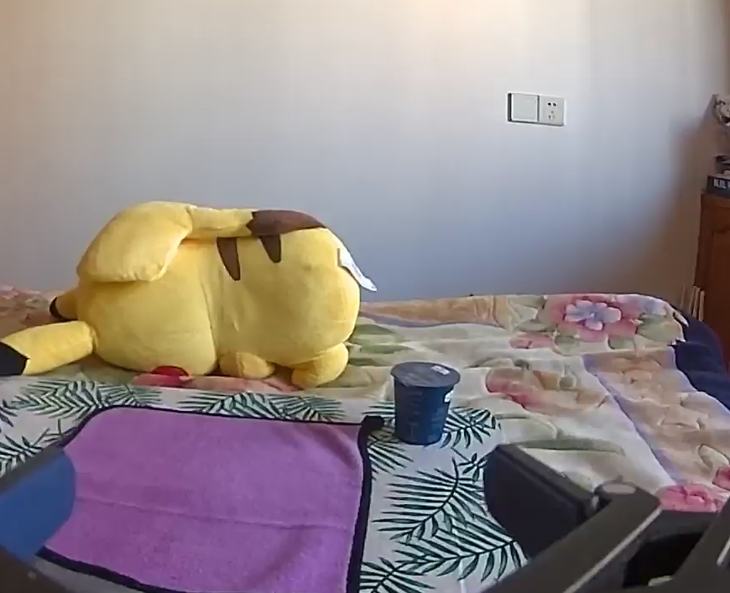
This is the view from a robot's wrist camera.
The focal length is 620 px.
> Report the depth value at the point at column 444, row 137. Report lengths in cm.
roughly 170.7 centimeters
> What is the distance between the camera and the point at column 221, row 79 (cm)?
roughly 166.3 centimeters
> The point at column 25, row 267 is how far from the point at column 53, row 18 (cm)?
roughly 81.4 centimeters
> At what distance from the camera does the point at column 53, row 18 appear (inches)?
roughly 63.0 inches
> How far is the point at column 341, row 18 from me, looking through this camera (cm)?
roughly 162.8 centimeters
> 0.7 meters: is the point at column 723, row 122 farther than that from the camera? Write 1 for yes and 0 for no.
1
